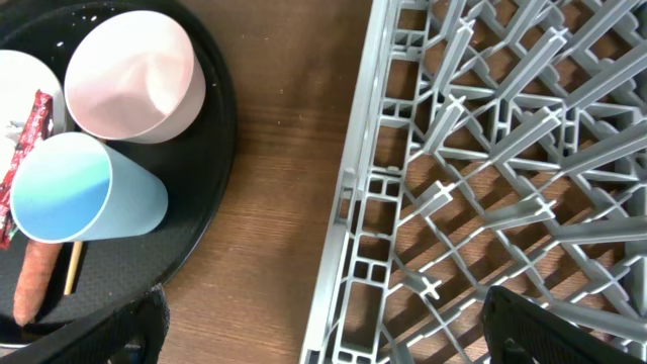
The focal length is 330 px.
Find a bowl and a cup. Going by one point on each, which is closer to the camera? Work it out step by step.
Bowl: at (132, 74), depth: about 31.7 cm
Cup: at (82, 192), depth: about 25.5 cm
Comparison: 25.5 < 31.7
Closer: cup
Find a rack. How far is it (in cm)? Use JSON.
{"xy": [506, 151], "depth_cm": 23.2}
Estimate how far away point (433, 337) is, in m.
0.239
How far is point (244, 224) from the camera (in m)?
0.279
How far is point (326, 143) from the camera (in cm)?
28.8
